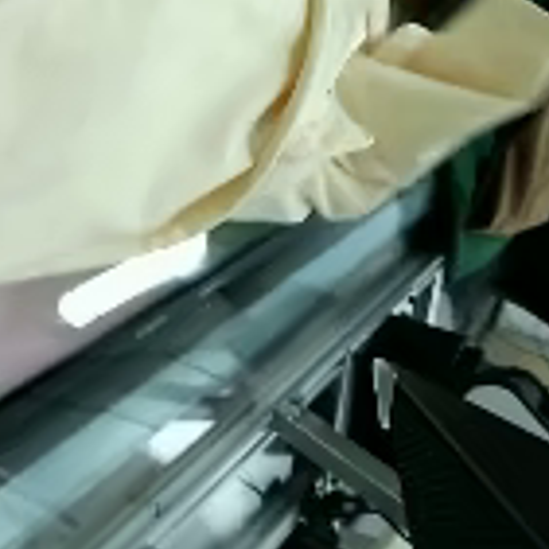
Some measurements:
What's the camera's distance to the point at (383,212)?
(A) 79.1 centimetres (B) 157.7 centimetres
A
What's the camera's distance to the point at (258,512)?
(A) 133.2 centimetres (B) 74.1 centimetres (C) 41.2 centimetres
B
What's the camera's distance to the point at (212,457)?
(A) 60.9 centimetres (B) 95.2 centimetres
A
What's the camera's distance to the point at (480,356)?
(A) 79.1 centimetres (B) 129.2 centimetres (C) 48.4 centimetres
A
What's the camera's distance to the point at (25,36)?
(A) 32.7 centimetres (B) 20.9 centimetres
A
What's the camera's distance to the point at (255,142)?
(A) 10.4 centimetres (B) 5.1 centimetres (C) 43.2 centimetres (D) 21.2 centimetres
C
